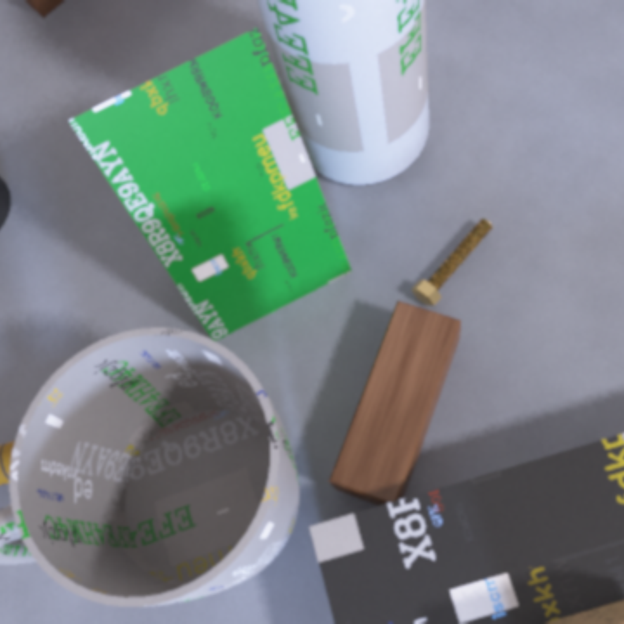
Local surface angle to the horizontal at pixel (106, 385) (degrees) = 86
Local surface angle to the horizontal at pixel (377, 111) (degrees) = 90
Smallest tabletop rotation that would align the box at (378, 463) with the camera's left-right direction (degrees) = 68
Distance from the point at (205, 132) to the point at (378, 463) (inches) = 4.7
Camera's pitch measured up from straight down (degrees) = 22
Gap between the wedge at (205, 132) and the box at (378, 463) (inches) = 1.1
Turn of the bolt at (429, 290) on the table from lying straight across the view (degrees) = 48
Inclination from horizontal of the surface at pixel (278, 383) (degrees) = 0
